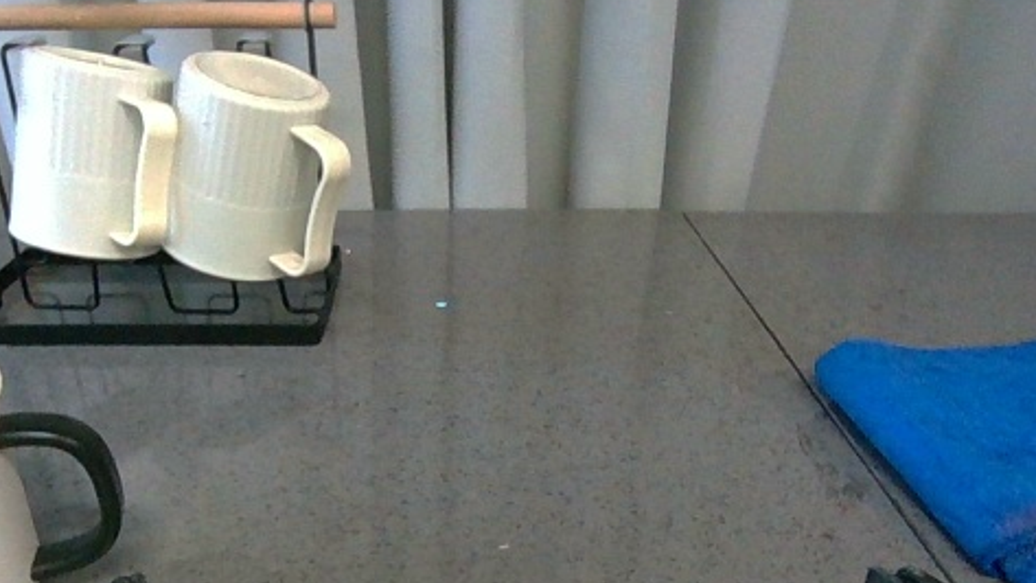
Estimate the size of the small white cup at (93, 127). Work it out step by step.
Real size ~ 10.3 cm
Endpoints: (81, 257), (101, 55)
Apparent size = sqrt((101 - 81)**2 + (257 - 55)**2) = 203 px
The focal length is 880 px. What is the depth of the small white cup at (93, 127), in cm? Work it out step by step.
Distance from the camera = focal length * real size / apparent size = 880 * 10.3 / 203 = 44.7 cm
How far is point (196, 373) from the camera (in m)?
0.48
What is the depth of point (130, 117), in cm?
43.6
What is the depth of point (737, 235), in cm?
66.2
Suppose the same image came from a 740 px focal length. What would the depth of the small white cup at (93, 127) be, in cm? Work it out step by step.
Distance from the camera = focal length * real size / apparent size = 740 * 10.3 / 203 = 37.5 cm
